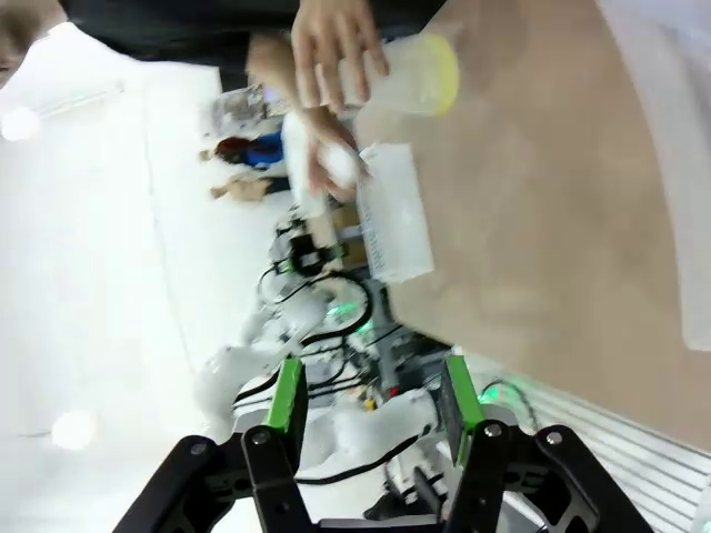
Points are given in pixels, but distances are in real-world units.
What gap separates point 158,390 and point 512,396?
4539 mm

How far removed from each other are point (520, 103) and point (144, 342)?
4782 mm

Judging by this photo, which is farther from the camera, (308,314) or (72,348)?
(72,348)

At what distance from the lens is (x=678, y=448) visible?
15.62 inches

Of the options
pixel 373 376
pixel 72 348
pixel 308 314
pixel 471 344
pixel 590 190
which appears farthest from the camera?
pixel 72 348

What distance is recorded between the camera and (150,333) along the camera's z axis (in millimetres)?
4247

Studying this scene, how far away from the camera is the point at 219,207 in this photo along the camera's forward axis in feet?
14.98

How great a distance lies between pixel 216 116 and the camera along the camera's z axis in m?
4.42

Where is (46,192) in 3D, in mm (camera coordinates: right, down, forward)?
(-3794, -947, 3736)

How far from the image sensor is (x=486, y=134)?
1.749 feet

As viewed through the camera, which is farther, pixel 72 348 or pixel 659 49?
pixel 72 348

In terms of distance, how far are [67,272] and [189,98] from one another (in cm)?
262.3

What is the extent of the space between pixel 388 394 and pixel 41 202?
4561mm

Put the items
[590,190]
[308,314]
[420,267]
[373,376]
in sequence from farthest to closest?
[373,376], [308,314], [420,267], [590,190]

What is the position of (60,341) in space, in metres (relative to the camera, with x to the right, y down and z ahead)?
(-3.583, 0.847, 3.813)

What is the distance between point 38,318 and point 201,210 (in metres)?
2.49

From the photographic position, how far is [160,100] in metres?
4.28

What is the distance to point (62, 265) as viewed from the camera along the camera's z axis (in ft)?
12.61

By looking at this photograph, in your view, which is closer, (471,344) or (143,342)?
(471,344)

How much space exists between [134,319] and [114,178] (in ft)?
5.58

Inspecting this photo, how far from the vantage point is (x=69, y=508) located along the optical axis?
2853 millimetres

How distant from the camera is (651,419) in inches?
12.74

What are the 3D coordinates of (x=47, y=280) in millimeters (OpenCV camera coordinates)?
(-3729, 114, 3762)
